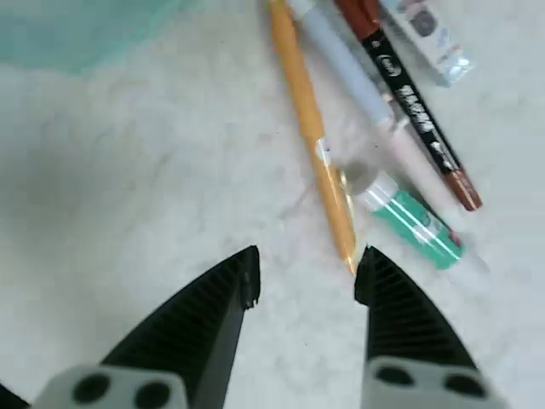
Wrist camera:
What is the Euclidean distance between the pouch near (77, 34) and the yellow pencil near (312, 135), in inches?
Close to 4.6 inches.
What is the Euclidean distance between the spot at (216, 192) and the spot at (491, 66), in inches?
Close to 5.8 inches.
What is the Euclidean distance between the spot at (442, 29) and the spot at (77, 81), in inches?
Close to 6.7 inches.
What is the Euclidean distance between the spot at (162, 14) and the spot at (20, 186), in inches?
Close to 4.3 inches.
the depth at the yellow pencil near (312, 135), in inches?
I'd say 7.3 inches.
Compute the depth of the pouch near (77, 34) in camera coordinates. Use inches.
I'd say 6.9 inches.
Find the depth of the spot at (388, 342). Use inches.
About 3.5 inches from the camera.
